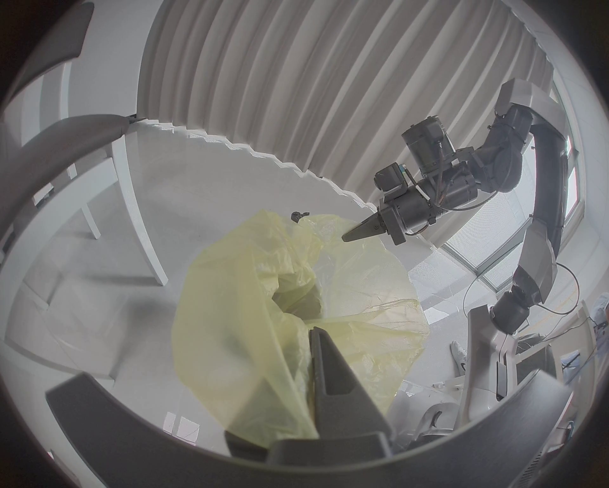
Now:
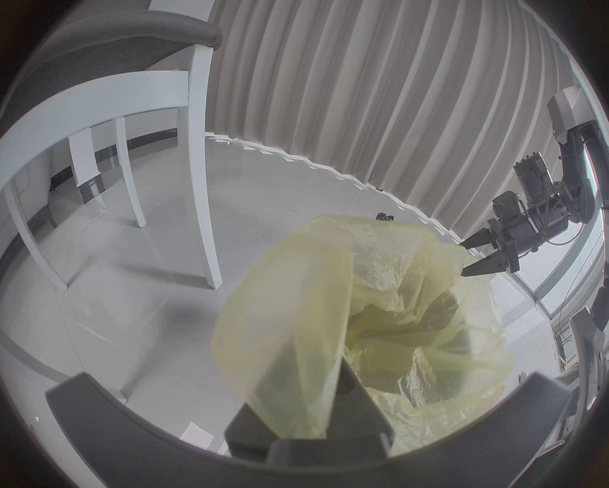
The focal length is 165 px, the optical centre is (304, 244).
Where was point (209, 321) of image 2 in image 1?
[162, 310]
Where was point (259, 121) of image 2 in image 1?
[203, 109]
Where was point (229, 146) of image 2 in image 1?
[174, 135]
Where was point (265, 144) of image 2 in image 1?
[208, 132]
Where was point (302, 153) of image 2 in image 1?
[245, 141]
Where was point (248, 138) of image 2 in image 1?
[192, 126]
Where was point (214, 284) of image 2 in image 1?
[161, 282]
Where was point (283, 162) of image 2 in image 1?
[225, 151]
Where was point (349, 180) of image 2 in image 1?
[290, 168]
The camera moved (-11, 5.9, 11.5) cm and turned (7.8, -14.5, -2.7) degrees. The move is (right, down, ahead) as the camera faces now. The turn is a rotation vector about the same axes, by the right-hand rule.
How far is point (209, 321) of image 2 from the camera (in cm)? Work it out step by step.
Match in image 1: (162, 310)
Lens distortion: too large to triangulate
Depth ≈ 30.4 cm
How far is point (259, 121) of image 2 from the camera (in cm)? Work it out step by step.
Match in image 1: (203, 109)
Lens distortion: too large to triangulate
Depth ≈ 119.4 cm
